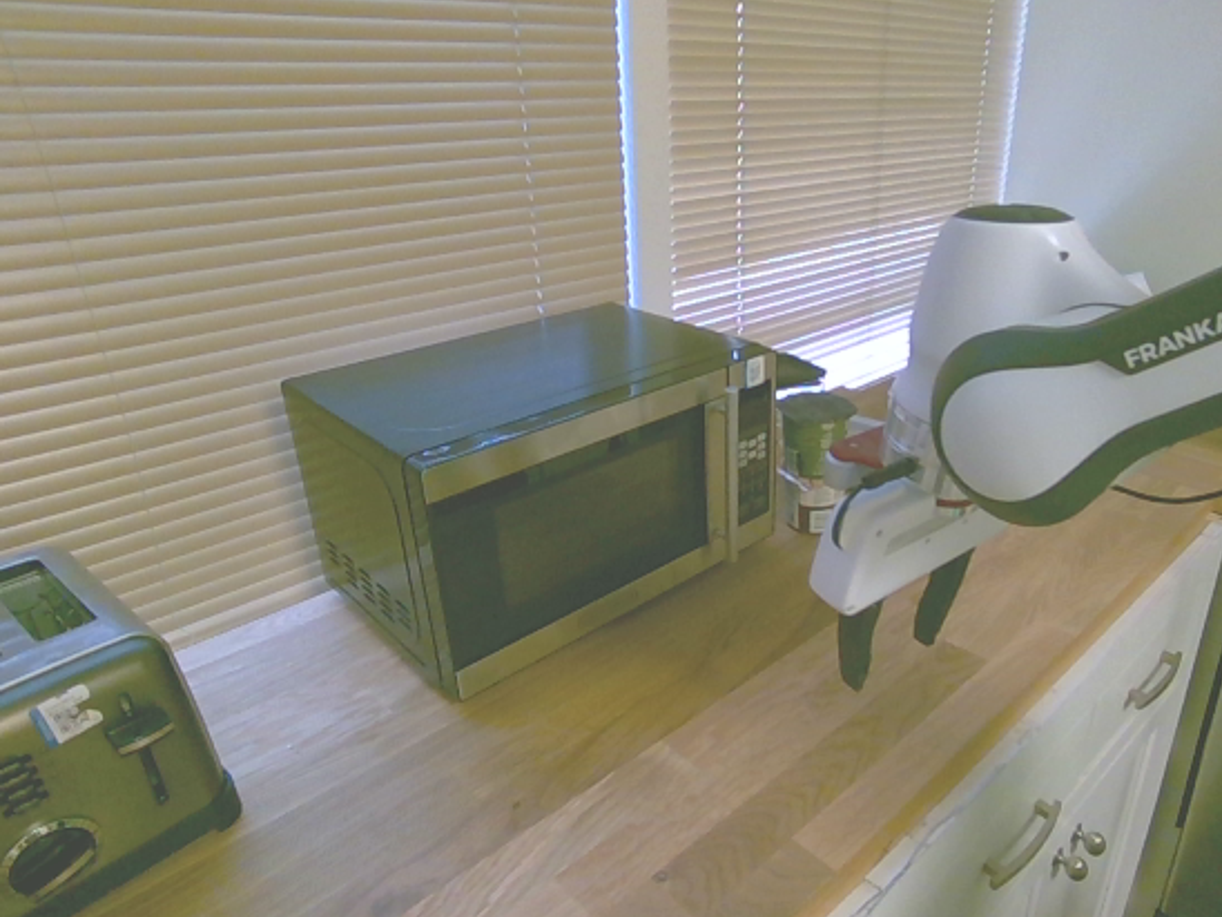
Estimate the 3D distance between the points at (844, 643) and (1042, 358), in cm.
30.2
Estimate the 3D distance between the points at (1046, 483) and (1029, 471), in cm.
0.9
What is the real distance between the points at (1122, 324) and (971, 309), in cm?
13.3
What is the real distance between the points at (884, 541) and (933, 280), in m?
0.162
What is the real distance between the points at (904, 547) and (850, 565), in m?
0.049
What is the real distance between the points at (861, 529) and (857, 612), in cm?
9.1
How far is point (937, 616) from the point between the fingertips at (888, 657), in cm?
4.9
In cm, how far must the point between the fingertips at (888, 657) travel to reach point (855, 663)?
5.7
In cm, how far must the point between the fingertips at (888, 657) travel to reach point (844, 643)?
6.4
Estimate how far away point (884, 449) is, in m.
0.591
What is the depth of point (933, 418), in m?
0.457
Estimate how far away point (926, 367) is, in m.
0.543
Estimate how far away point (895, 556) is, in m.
0.579
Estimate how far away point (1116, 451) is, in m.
0.393
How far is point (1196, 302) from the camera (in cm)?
36.1
